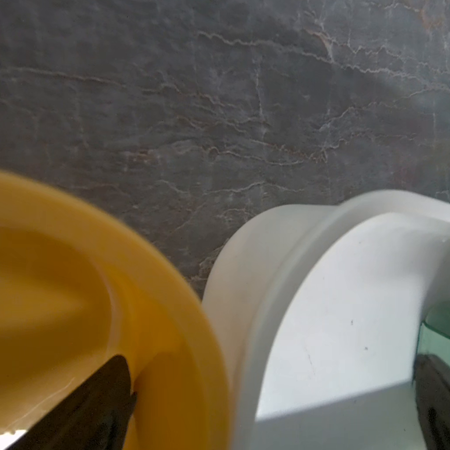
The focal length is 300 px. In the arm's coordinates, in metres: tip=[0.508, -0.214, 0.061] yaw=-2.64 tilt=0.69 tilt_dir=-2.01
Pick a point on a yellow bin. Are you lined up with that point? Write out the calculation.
Yellow bin: at (2, 286)
Where the gripper would land if it went straight down: (218, 325)
Error right in the picture ≈ -0.069 m
Error up in the picture ≈ 0.030 m
Picture right, in the arm's axes = (cos(yaw), sin(yaw)) = (cos(-2.64), sin(-2.64)) = (-0.877, -0.481)
Picture up, in the arm's axes = (-sin(yaw), cos(yaw)) = (0.481, -0.877)
Move = error right * picture right + error up * picture up = -0.069 * (-0.877, -0.481) + 0.030 * (0.481, -0.877) = (0.075, 0.007) m
Goal = tip + move = (0.508, -0.214) + (0.075, 0.007) = (0.583, -0.207) m
Length of the move = sqrt(0.075^2 + 0.007^2) = 0.075 m
Lined up (within 0.02 m)? 0.075 >= 0.02, so no
